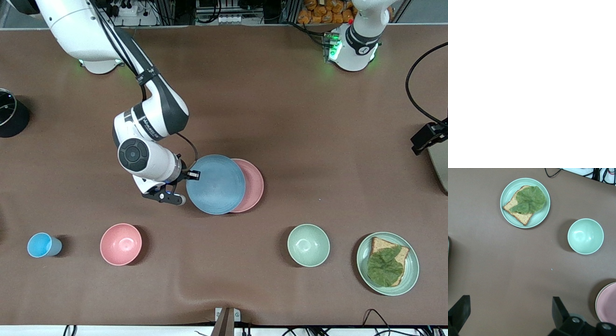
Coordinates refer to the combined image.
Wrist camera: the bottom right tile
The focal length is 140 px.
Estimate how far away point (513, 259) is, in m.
0.581
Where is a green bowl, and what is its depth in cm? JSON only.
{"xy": [585, 235], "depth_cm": 55.5}
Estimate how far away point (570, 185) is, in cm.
56.4
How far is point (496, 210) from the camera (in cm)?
57.8
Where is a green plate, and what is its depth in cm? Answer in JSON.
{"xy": [506, 194], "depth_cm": 56.4}
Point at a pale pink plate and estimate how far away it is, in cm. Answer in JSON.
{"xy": [614, 302], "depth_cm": 54.7}
